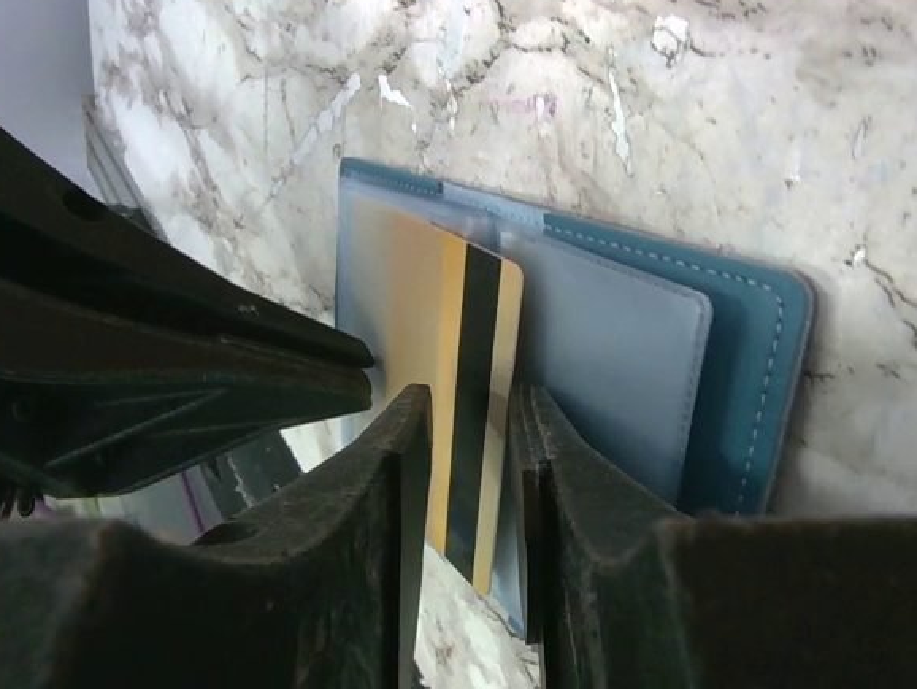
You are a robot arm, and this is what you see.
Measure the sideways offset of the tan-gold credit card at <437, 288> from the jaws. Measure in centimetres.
0.9cm left.
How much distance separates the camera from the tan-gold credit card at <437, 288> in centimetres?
16.7cm.
